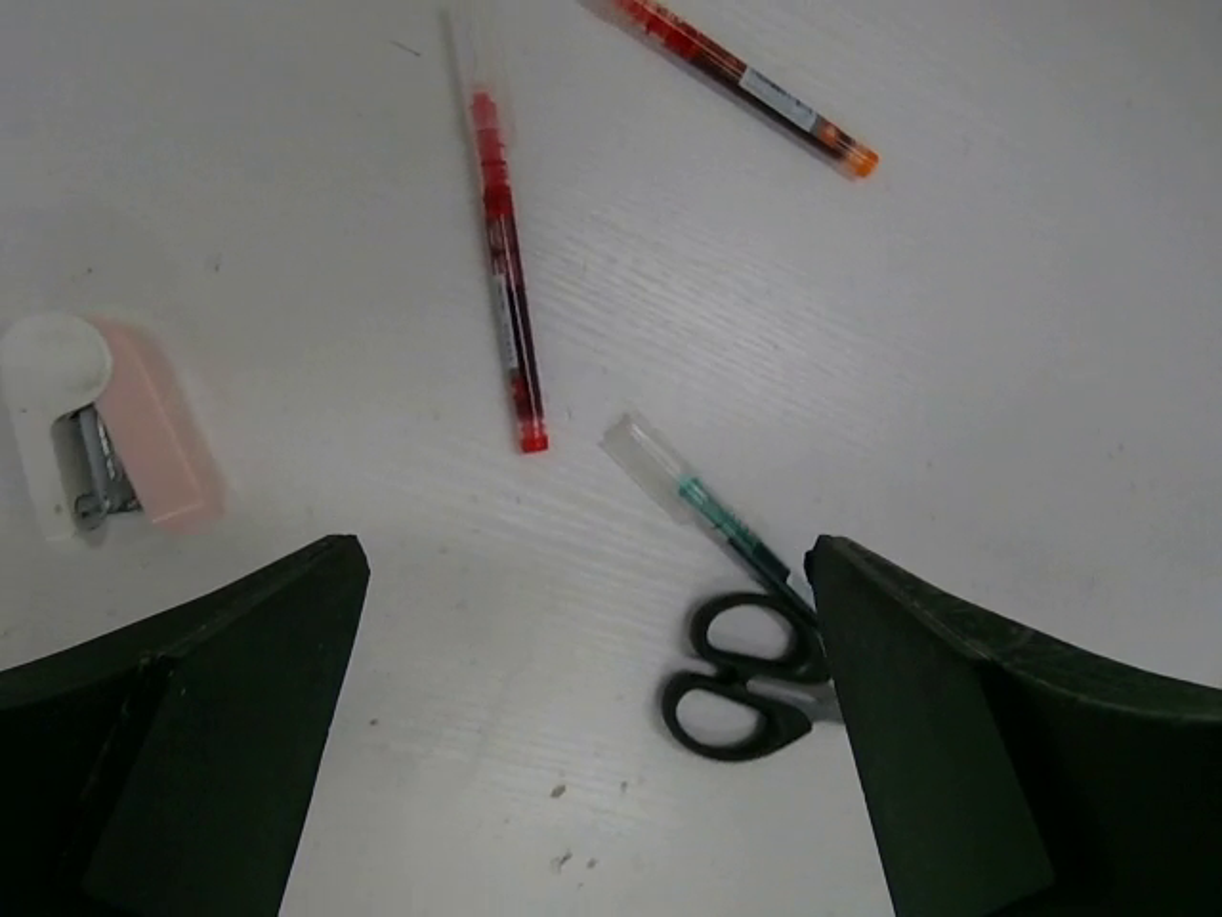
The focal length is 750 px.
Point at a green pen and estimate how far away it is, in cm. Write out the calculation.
Pixel: (634, 444)
Edges: (614, 424), (796, 606)
Apparent size = √((796 − 614)² + (606 − 424)²) = 257 px
Physical size ≈ 9.6 cm
Depth = focal length × physical size / apparent size = 750 × 9.6 / 257 = 28.0 cm
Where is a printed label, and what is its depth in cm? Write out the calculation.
Pixel: (757, 85)
Edges: (743, 75), (813, 123)
Apparent size = √((813 − 743)² + (123 − 75)²) = 85 px
Physical size ≈ 2.9 cm
Depth = focal length × physical size / apparent size = 750 × 2.9 / 85 = 25.6 cm
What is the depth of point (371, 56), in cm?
22.6
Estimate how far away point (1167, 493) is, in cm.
32.3
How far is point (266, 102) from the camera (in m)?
0.220
